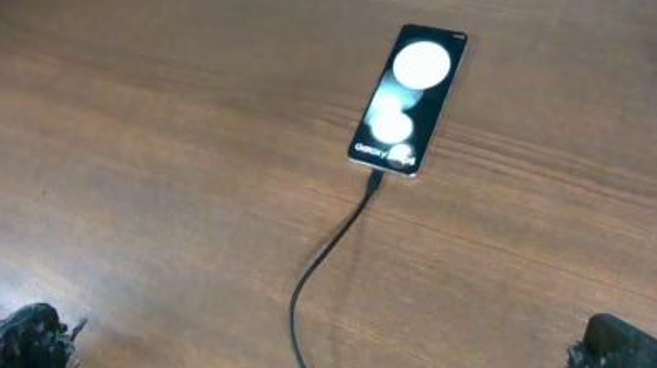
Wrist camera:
Query: Exercise: find the lateral displacement from the fingertips to the phone near (x=394, y=131).
Result: 63 millimeters to the right
Query: what is distance of the phone near (x=394, y=131) to the camera
Result: 516 millimeters
